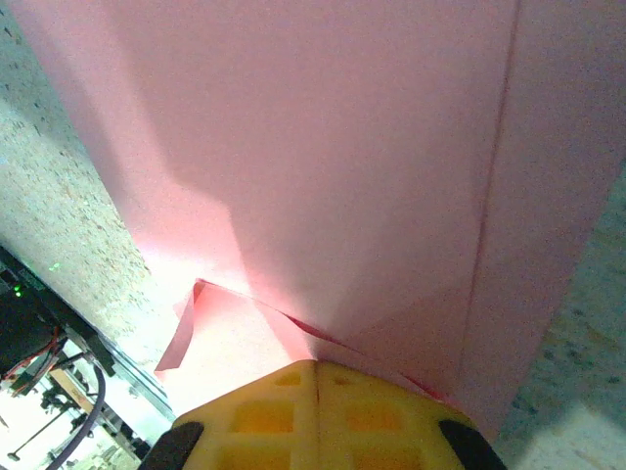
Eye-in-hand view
What distance is there between the spot at (x=171, y=433) and the spot at (x=245, y=377)? (in centimeters) No need to be exact. 7
From this vantage point, how far off is the spot at (x=277, y=239)? (in centimeters) No need to be exact. 7
Does the camera see the spot at (x=530, y=270) at a greater distance than the spot at (x=245, y=377)? Return a boolean. false
